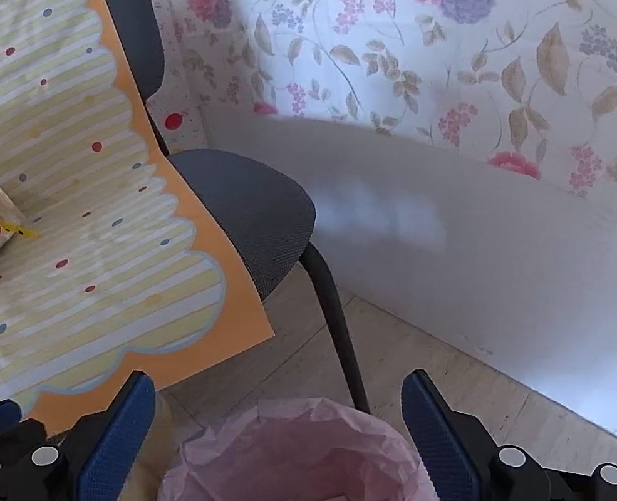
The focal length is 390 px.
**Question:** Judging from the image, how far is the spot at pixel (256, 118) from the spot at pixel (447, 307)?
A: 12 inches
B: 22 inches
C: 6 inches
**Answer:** B

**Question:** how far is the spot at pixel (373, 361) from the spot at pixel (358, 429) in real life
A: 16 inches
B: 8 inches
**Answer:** A

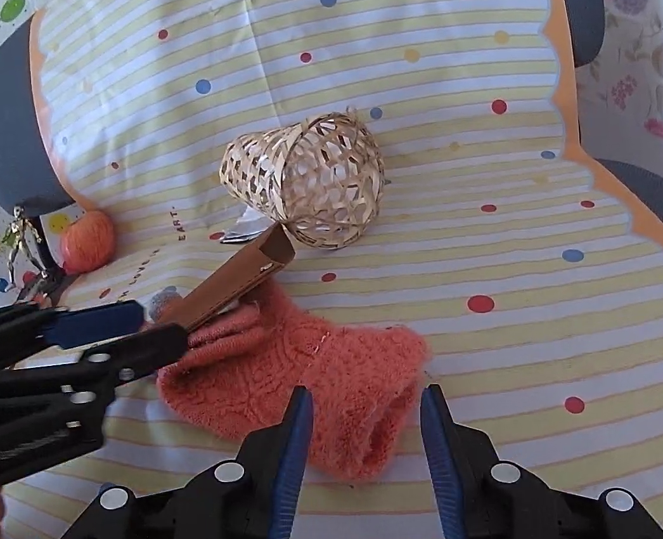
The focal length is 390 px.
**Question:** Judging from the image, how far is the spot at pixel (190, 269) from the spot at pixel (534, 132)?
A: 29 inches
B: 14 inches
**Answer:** B

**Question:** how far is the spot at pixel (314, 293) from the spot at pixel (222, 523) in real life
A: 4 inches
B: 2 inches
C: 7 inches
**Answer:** C

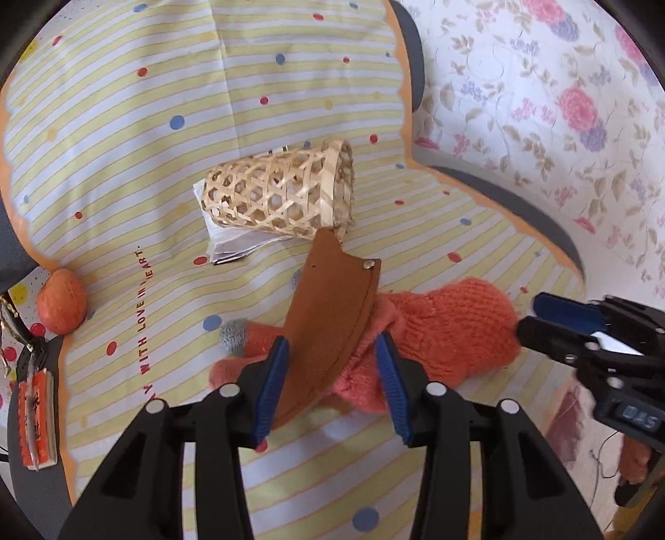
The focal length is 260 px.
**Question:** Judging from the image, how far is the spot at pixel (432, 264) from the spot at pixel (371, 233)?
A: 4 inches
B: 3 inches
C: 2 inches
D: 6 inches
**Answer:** B

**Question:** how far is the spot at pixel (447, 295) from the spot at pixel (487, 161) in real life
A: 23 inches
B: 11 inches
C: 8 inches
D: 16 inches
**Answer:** A

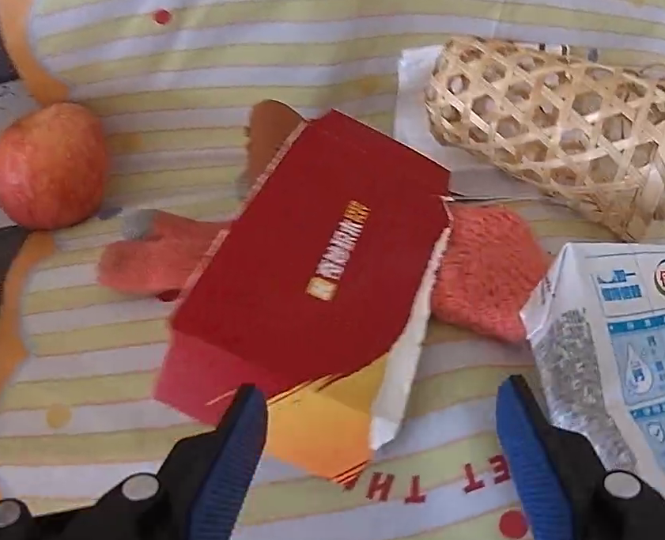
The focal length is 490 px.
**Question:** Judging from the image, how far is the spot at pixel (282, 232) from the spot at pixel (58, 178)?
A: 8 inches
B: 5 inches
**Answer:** B

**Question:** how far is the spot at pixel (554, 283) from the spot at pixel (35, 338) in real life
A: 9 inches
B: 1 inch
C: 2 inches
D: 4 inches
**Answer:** A

